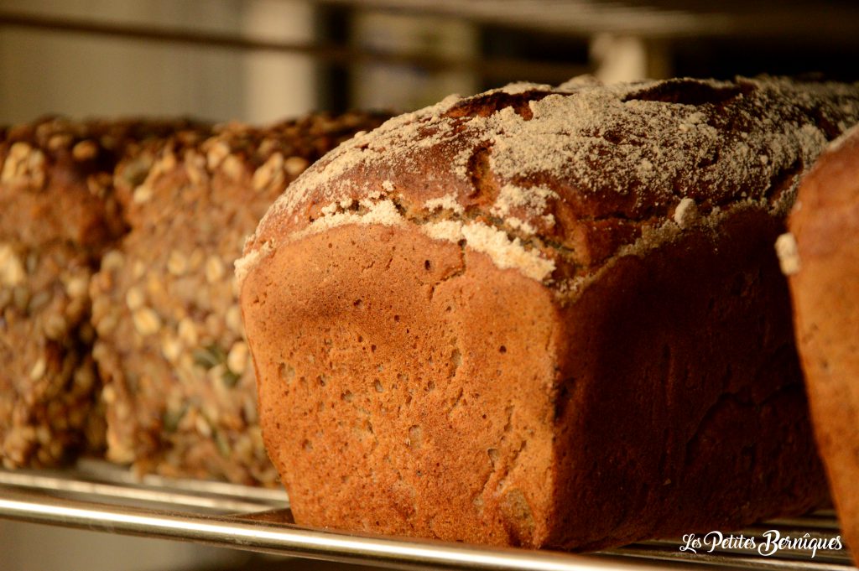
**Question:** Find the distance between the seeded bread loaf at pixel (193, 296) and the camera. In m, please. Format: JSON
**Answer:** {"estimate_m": 0.480}

